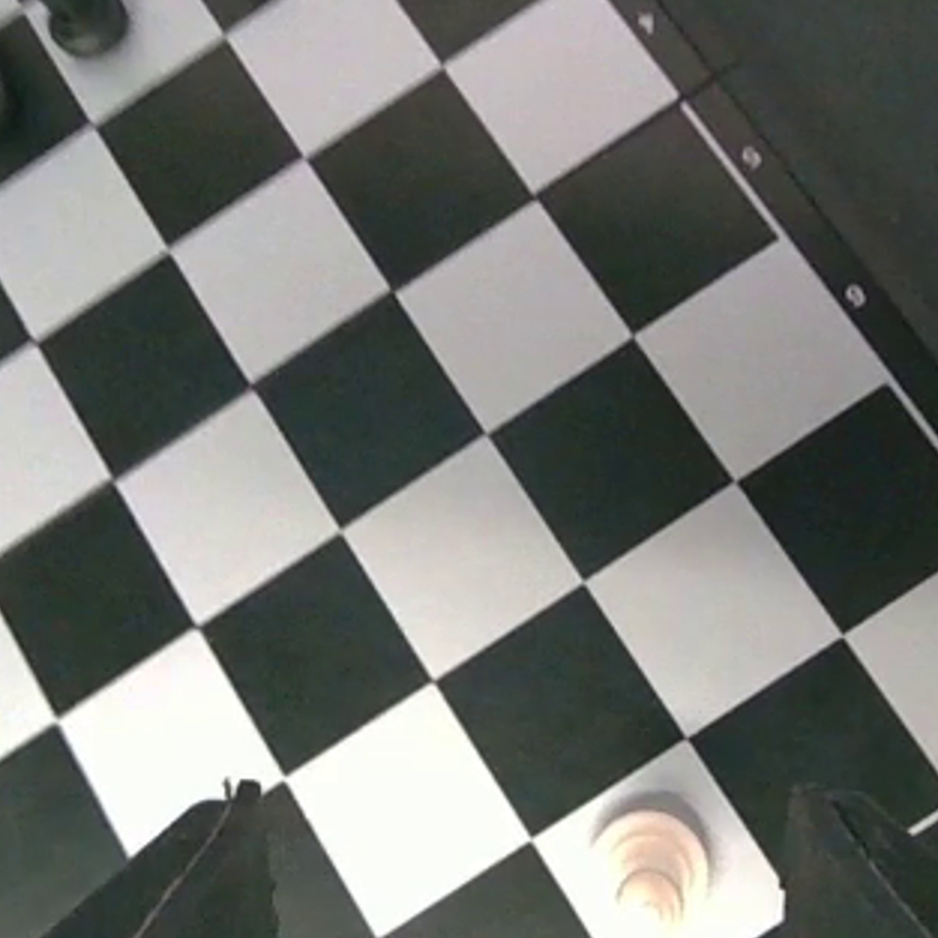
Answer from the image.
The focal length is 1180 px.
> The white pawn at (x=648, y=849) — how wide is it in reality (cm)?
1.6
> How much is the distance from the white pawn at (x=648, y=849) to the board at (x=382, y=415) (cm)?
8.9
